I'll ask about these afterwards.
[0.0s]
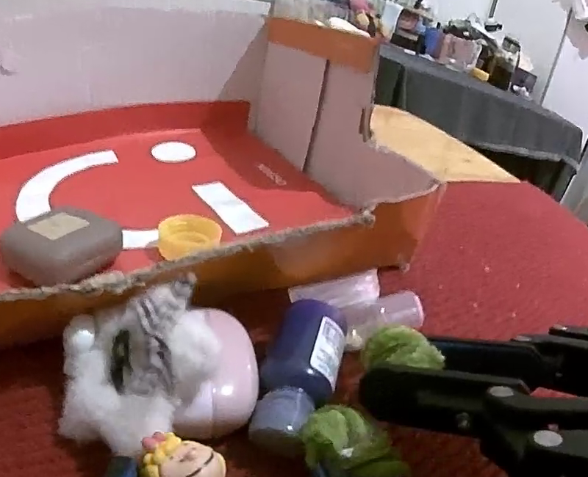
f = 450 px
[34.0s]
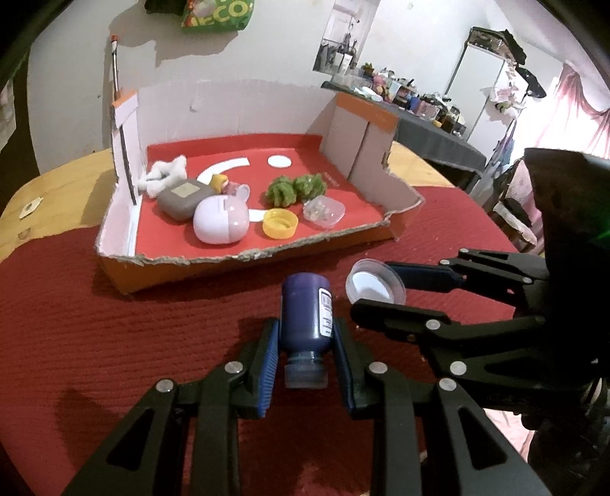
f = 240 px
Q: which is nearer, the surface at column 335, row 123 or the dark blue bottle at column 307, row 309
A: dark blue bottle at column 307, row 309
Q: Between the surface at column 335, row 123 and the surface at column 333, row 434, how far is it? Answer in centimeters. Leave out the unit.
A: 36.5
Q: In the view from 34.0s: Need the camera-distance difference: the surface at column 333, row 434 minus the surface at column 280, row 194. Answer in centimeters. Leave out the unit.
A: -10.4
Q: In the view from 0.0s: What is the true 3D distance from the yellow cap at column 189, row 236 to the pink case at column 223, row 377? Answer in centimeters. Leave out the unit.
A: 9.5
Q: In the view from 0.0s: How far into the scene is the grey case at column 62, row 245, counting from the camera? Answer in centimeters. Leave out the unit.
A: 16.8
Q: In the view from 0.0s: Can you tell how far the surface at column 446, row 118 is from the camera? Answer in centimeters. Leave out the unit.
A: 111.3
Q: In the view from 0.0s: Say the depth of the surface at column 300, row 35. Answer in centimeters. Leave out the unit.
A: 31.4
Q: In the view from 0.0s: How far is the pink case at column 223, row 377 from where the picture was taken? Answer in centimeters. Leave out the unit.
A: 13.3
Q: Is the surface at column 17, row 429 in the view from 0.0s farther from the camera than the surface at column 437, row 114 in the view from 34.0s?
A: no
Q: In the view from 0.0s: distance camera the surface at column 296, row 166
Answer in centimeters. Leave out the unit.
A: 34.0
